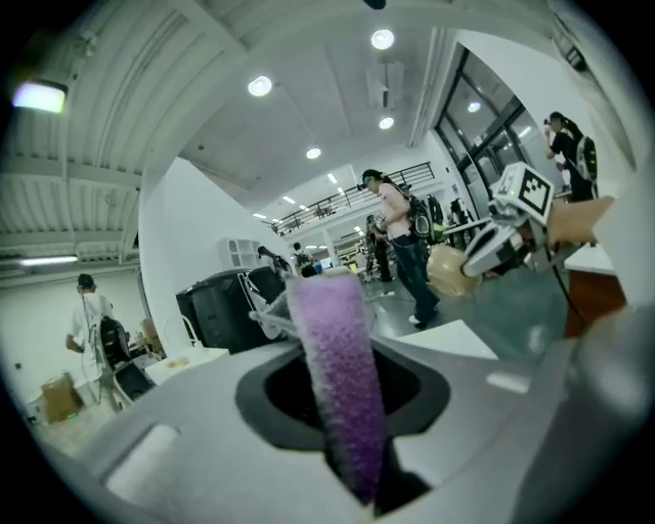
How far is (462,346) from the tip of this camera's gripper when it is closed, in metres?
0.48

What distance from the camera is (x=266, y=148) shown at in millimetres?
4943

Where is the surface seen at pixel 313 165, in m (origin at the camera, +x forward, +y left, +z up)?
(6.099, 0.941, 4.126)

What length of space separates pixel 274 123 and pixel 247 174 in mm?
2751

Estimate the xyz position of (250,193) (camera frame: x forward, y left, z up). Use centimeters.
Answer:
(696.2, 433.3, 336.3)

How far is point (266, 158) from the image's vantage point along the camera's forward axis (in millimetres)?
5383

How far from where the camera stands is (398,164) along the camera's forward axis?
5557mm

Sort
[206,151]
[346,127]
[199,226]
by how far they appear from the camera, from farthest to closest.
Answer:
[346,127]
[206,151]
[199,226]

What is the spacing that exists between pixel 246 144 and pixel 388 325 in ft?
22.54

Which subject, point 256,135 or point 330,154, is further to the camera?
point 330,154

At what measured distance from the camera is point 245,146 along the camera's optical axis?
14.721 ft

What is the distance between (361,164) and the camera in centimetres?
593.2

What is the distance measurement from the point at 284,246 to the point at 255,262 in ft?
5.82

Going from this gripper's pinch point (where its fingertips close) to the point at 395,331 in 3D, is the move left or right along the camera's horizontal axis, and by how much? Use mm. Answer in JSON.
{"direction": "right", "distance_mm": 607}

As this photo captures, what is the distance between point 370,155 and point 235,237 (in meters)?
6.10

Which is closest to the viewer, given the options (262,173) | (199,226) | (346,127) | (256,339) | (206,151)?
(256,339)

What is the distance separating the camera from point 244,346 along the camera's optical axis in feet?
3.71

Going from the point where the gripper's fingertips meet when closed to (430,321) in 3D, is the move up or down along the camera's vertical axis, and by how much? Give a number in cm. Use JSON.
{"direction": "down", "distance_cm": 56.4}

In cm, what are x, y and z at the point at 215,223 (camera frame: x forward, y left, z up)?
(254.3, 234.1, 70.8)

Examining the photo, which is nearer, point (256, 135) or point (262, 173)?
point (256, 135)

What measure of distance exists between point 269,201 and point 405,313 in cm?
761.2

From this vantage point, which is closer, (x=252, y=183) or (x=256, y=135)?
(x=256, y=135)

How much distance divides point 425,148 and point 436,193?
195.2 cm

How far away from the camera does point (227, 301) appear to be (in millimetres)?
1169

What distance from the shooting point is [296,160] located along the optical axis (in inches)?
236.18

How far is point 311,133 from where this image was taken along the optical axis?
4.90m

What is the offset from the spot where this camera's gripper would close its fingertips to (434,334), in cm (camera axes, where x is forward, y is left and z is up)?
(35.4, -34.4, -21.2)
